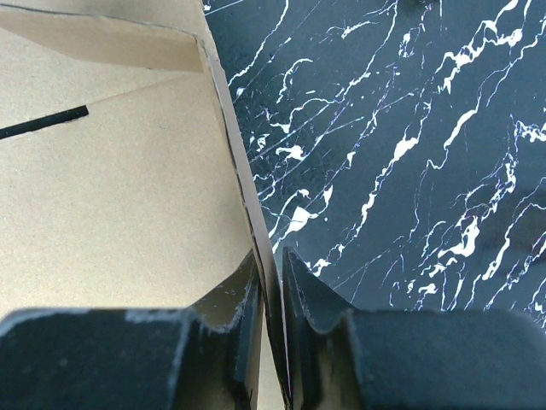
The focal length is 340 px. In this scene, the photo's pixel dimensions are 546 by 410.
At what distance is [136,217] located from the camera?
0.167 m

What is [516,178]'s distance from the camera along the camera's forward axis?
33.9 centimetres

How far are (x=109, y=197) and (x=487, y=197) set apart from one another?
33.2 centimetres

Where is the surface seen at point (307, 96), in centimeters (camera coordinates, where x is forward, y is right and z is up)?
(23.4, 2.2, 7.8)

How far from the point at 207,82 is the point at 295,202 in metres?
0.111

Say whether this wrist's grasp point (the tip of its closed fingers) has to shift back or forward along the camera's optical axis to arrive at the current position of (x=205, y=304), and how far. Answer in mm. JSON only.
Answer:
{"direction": "back", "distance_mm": 67}

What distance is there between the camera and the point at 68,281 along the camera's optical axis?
168mm

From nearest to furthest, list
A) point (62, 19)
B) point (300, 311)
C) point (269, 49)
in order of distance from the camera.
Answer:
point (300, 311)
point (62, 19)
point (269, 49)

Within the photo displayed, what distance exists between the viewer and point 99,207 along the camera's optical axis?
16.4 cm

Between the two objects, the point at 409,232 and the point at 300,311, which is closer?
the point at 300,311

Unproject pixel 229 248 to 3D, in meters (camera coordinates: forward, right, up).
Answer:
(0.171, -0.024, -0.020)

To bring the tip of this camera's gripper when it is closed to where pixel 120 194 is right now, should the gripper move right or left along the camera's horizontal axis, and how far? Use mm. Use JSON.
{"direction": "left", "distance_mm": 75}

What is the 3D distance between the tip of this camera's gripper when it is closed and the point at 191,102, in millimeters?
82

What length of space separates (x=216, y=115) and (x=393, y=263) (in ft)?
0.674

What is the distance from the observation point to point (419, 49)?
10.47 inches

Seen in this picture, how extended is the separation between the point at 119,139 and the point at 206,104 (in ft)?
0.147

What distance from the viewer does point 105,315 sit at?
0.034 m

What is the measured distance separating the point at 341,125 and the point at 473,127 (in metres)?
0.143

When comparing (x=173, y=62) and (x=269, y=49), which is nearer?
(x=173, y=62)

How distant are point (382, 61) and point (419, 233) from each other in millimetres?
148

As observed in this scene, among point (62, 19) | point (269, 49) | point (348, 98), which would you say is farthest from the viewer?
point (348, 98)

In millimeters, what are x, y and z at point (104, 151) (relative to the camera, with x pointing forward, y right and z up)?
(161, -83, 28)

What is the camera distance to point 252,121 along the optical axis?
0.221 metres

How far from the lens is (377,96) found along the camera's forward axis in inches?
10.12

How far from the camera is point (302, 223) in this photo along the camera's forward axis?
9.77 inches

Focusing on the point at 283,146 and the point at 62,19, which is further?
the point at 283,146

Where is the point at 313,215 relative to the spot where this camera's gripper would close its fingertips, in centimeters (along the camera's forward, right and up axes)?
(10.2, 3.0, 1.4)
